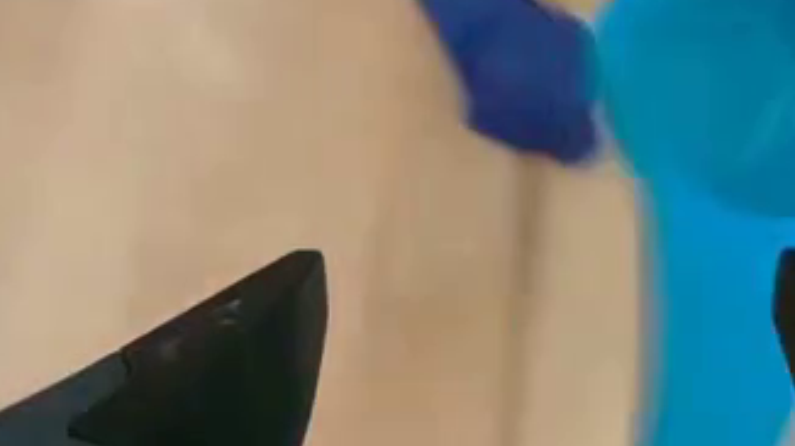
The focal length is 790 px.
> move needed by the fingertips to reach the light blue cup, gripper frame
I'd say 0.048 metres right, 0.024 metres up and 0.070 metres forward.
